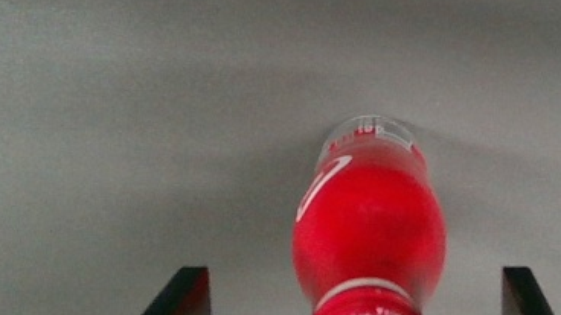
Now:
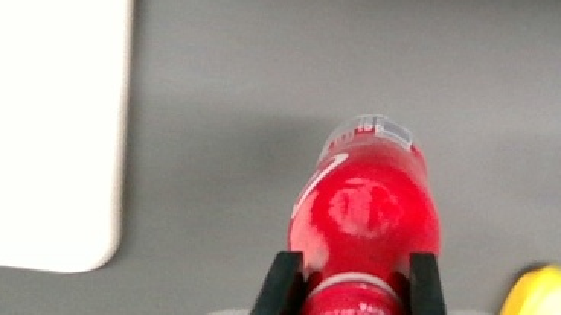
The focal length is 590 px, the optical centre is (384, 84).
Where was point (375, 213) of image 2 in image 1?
moved
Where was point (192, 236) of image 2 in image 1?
out of view
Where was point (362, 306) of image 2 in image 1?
moved
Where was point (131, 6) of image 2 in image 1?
out of view
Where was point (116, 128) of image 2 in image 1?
out of view
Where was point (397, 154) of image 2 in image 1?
moved
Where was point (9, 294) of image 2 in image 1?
out of view
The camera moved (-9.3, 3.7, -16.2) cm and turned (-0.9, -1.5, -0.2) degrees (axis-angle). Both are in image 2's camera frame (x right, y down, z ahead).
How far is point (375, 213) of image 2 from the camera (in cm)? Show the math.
Same point in image 1: it moved, so can't triangulate
Depth ~ 16.0 cm
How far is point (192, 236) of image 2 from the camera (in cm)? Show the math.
Same point in image 1: out of view, so can't triangulate
Depth ~ 47.7 cm
